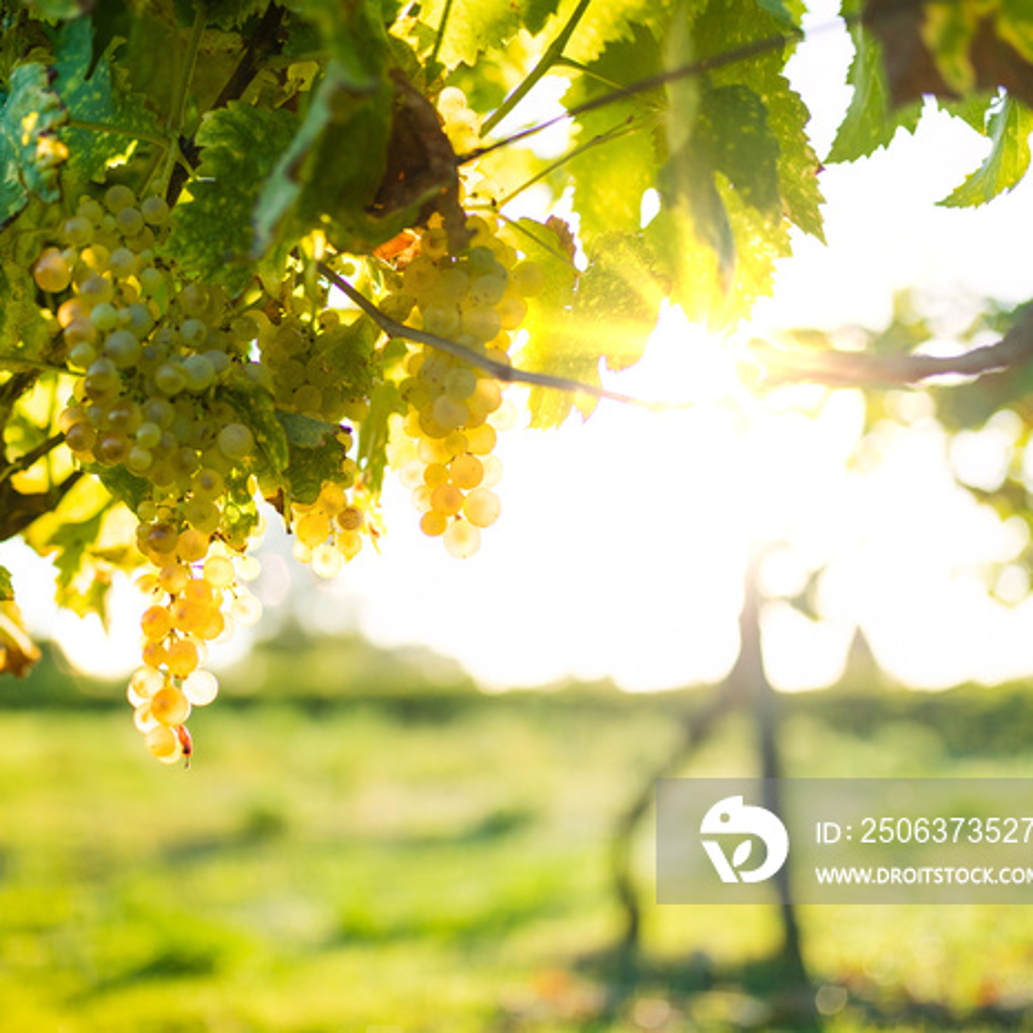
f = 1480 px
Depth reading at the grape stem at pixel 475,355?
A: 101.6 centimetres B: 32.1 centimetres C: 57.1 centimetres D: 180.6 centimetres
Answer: C
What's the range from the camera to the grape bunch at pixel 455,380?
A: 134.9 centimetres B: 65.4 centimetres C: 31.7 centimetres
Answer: B
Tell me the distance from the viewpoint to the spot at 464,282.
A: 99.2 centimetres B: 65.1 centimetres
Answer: B
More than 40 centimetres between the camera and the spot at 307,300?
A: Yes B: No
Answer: A
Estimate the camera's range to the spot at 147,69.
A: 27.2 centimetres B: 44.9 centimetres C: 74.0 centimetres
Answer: C
